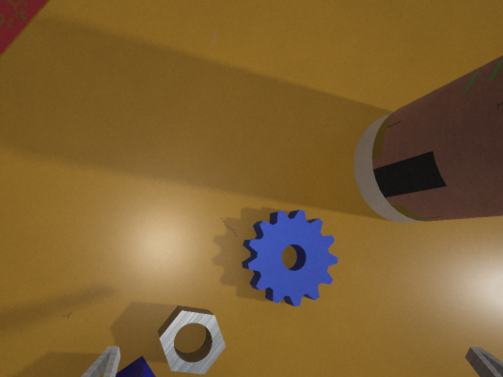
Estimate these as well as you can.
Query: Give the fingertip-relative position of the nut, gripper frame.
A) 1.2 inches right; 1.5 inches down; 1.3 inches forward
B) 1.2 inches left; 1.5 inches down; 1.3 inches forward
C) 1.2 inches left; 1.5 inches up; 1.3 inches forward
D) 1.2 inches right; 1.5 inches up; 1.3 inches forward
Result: B
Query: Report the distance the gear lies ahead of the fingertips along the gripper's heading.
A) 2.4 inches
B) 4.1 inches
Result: A
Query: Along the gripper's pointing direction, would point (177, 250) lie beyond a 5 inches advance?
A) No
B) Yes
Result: A
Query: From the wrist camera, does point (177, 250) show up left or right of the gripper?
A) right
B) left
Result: B
